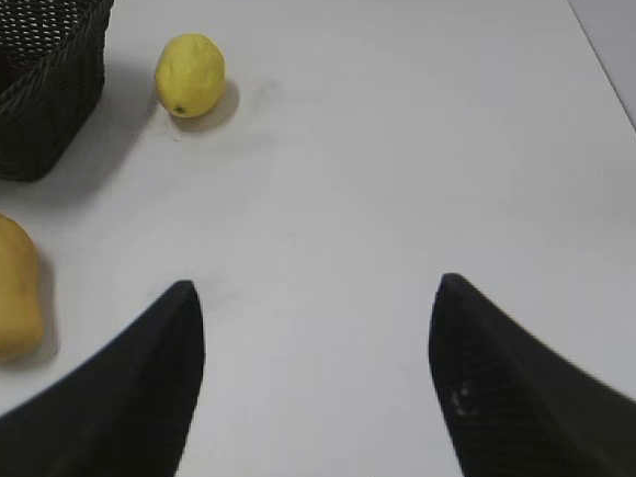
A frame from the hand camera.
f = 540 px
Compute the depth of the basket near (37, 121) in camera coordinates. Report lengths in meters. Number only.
0.391
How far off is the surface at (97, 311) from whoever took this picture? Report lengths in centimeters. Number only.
36.5
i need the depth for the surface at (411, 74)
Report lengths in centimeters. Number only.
50.0
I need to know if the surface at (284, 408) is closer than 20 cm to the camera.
No
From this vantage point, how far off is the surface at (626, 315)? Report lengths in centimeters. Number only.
35.6
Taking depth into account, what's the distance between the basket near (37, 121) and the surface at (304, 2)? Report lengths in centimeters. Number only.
31.0
